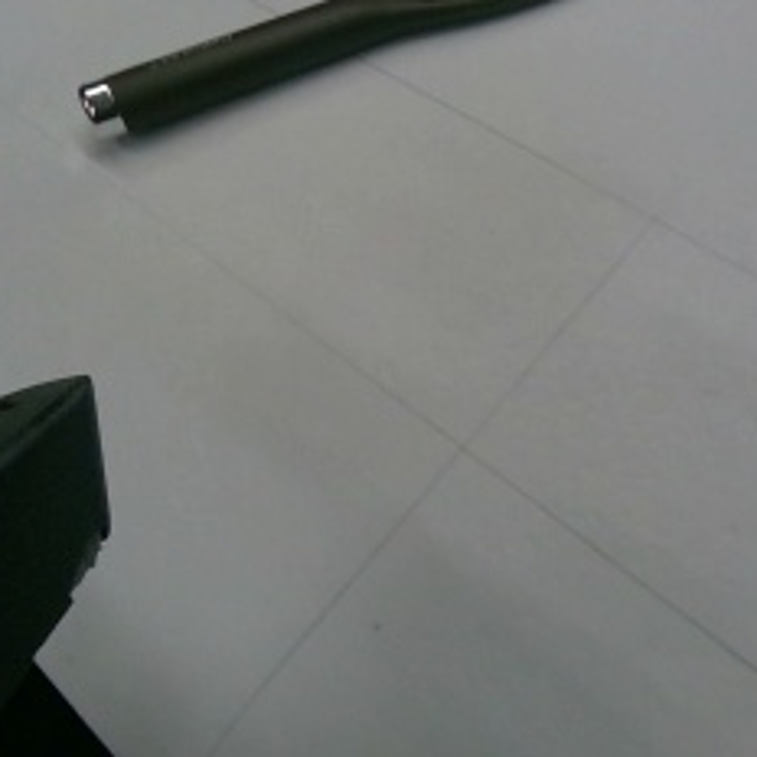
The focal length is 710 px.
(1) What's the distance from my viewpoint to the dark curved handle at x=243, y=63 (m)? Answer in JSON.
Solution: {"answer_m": 0.234}
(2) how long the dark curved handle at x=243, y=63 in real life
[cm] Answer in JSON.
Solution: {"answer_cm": 10.8}
